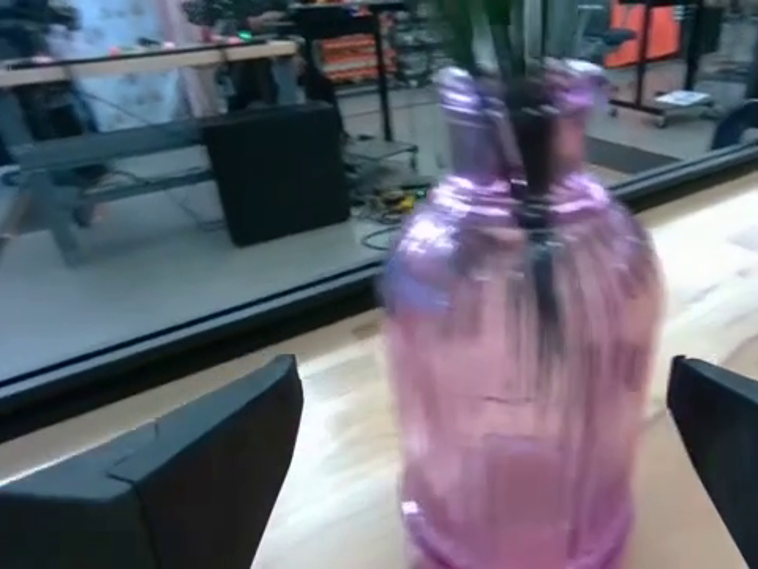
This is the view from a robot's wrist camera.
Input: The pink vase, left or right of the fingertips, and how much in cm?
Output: Right by 0.4 centimeters
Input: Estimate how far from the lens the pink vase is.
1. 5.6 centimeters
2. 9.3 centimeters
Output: 2
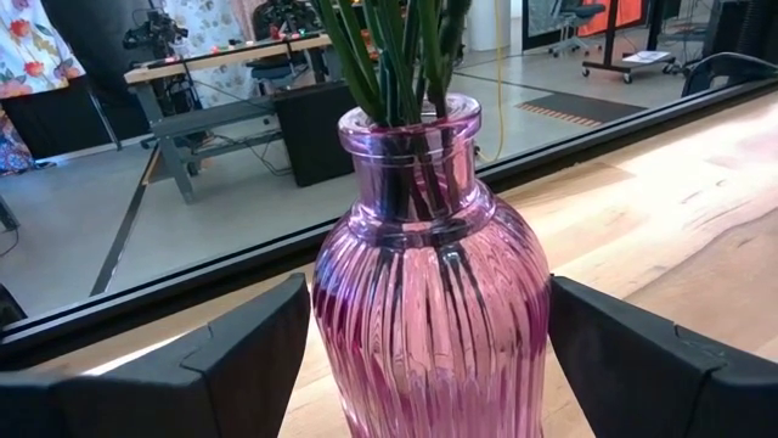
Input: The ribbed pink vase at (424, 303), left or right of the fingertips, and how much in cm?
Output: Left by 0.3 centimeters
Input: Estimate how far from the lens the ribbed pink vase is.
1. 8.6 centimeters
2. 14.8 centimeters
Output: 1
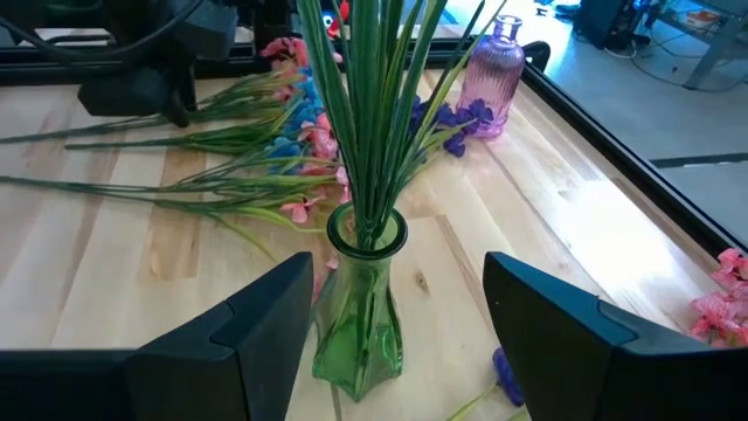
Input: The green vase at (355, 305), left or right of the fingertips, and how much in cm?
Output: Left by 1.9 centimeters
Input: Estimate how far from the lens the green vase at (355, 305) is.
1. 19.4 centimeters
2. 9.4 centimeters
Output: 1
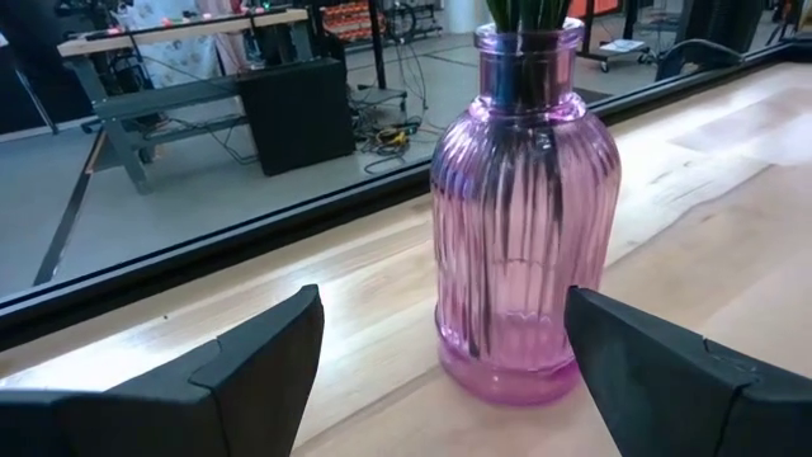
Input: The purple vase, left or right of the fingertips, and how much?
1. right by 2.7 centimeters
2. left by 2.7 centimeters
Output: 1
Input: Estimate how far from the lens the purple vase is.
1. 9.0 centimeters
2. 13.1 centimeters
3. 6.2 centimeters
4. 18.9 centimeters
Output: 2
